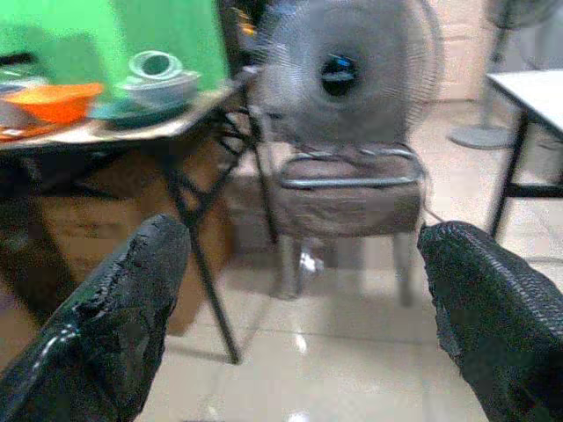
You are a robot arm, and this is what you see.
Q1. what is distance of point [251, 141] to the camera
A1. Around 111 cm.

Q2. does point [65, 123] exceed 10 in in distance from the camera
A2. Yes.

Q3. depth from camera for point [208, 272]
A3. Around 81 cm.

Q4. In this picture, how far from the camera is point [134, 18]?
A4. Around 82 cm.

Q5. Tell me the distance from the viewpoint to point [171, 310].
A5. Around 9 cm.

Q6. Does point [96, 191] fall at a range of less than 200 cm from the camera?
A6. Yes.

